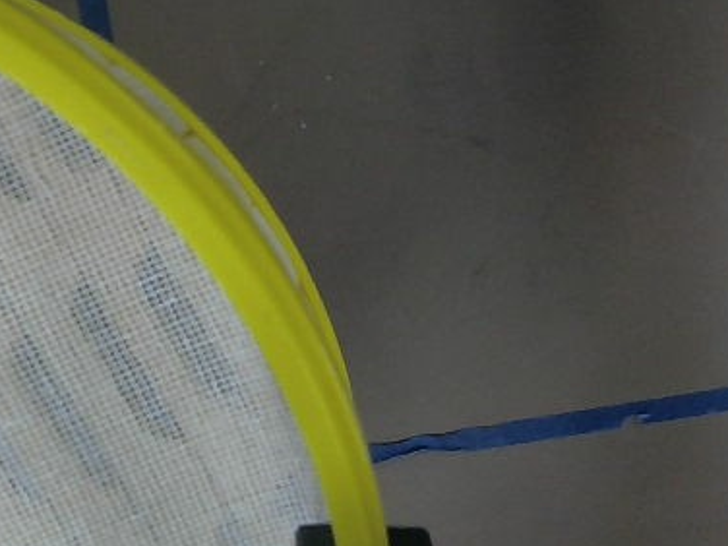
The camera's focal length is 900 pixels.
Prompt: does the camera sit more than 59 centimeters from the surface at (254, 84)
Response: no

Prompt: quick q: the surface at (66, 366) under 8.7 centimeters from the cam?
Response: no

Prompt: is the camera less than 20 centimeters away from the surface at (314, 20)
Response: no

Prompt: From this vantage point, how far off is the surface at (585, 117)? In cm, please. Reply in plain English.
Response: Seen from the camera, the surface at (585, 117) lies at a depth of 33.4 centimeters.

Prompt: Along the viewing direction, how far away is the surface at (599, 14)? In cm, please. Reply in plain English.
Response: The surface at (599, 14) lies at roughly 32.7 centimeters from the camera.

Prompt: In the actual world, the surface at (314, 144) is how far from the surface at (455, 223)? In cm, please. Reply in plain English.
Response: From the surface at (314, 144) to the surface at (455, 223) it is 6.0 centimeters.

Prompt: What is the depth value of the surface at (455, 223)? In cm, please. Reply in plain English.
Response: Along the camera's viewing axis, the surface at (455, 223) is 33.6 centimeters out.

